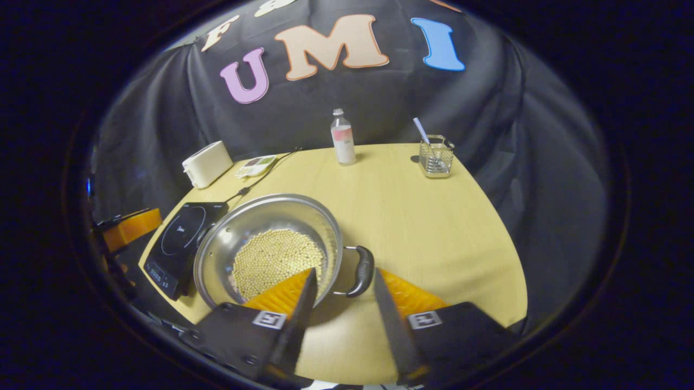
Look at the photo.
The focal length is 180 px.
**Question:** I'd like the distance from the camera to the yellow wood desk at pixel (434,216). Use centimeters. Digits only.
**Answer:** 33

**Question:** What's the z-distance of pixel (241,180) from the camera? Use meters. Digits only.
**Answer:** 0.58

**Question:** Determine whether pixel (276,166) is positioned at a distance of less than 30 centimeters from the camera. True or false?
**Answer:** false

